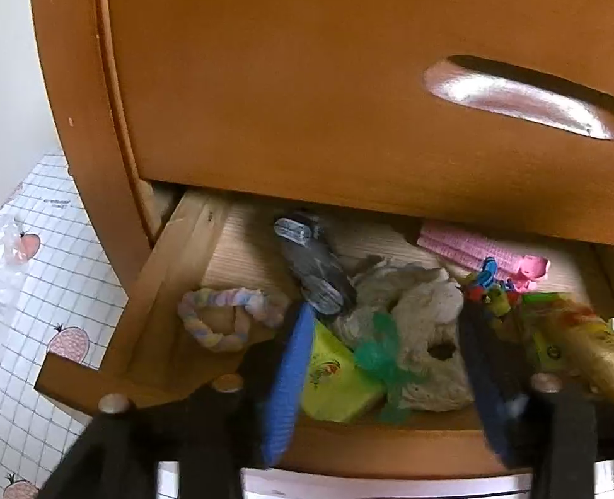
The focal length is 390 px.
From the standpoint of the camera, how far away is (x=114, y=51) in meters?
0.14

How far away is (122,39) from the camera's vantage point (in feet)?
0.46

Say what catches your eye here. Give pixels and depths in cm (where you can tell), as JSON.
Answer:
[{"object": "green-yellow packet", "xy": [334, 377], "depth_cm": 23.0}, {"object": "pink clip", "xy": [480, 247], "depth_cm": 27.9}, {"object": "yellow snack pack", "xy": [592, 346]}, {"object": "pastel rope ring", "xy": [224, 321]}, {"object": "beige cloth", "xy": [422, 313], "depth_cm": 23.8}, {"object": "grey toy car", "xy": [315, 263], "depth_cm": 25.9}]

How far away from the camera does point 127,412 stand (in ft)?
0.26

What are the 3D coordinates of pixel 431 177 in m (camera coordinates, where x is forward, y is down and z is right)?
(0.167, -0.033, 0.056)

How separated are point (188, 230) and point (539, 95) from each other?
22.7 cm

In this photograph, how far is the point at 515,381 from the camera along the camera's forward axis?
0.249 ft

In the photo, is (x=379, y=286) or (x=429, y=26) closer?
(x=429, y=26)

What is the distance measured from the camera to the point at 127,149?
0.606 ft

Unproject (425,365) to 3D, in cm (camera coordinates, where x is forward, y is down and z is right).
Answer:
(22.9, 7.4, 7.2)

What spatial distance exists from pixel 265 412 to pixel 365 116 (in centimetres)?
11.8

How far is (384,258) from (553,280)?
0.14m

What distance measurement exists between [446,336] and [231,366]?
14.2 centimetres

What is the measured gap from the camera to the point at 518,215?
172 millimetres

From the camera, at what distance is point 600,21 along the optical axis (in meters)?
0.09

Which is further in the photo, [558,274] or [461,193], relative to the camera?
[558,274]

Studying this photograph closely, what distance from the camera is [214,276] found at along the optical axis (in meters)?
0.28

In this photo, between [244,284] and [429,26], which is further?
[244,284]
